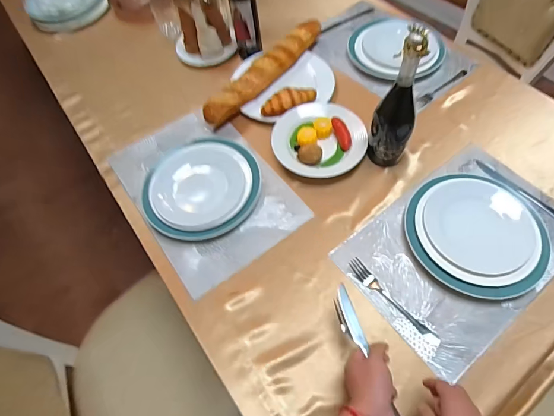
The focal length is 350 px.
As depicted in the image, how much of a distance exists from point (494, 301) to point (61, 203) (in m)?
2.015

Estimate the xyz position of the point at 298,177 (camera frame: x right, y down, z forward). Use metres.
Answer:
(0.051, -0.071, 0.817)

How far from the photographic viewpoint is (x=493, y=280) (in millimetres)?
649

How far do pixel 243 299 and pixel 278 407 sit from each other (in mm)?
195

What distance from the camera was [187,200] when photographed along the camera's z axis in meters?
0.781

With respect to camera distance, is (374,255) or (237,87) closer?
(374,255)

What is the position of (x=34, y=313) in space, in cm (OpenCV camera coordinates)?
(-106.7, 46.3, 158.4)

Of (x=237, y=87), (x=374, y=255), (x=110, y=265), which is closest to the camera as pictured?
(x=374, y=255)

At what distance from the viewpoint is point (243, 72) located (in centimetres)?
93.9

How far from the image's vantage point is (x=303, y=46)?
0.992 metres

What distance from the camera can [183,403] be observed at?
0.992 metres

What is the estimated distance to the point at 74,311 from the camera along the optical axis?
66.51 inches

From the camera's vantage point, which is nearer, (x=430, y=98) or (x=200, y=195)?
(x=200, y=195)

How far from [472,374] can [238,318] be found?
0.415 m

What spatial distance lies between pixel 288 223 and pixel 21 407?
617 millimetres

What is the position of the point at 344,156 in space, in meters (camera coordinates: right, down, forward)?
(0.160, -0.123, 0.815)

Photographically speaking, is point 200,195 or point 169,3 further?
point 169,3

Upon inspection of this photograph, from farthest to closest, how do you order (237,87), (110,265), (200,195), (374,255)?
(110,265) > (237,87) > (200,195) > (374,255)

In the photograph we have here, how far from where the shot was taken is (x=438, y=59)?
0.969 metres

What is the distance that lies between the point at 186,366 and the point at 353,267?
0.628m

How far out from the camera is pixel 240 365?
2.078 ft

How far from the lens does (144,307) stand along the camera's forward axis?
40.29 inches

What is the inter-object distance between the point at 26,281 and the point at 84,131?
1.009 meters
